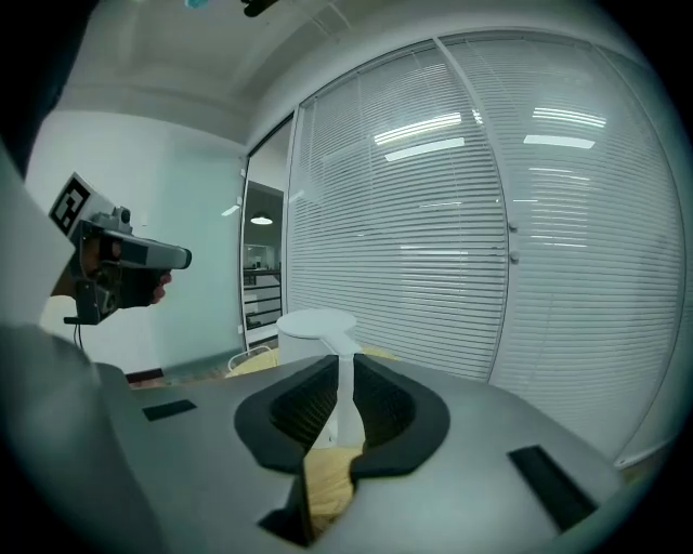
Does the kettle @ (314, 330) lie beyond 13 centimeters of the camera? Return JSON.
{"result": true}
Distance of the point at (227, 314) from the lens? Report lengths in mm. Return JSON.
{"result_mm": 1484}
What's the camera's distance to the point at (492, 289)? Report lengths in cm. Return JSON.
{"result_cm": 43.8}
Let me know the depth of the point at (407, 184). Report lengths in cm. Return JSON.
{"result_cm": 60.0}
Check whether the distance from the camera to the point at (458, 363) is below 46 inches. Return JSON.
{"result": true}
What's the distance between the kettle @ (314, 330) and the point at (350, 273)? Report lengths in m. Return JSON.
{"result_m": 0.569}
